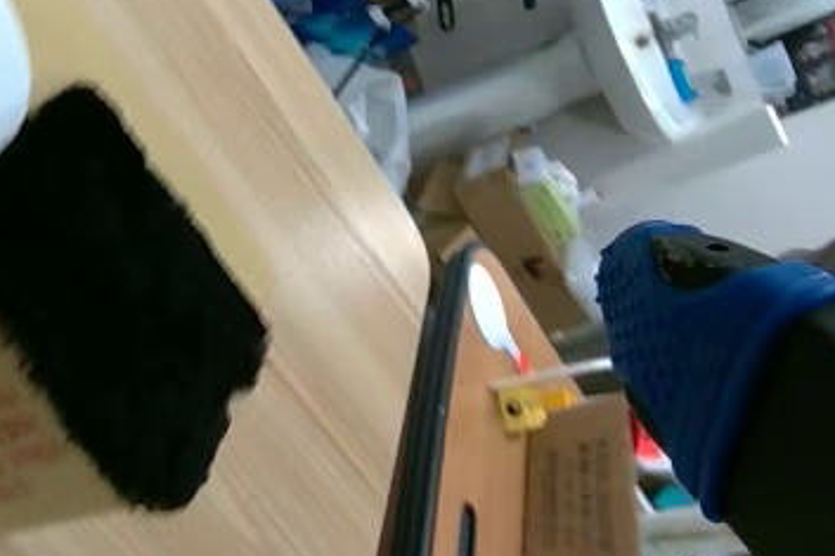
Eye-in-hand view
Planning a pinch grasp: is the black fur cloth at [128, 322] narrower than the 180 mm finger gap?
yes
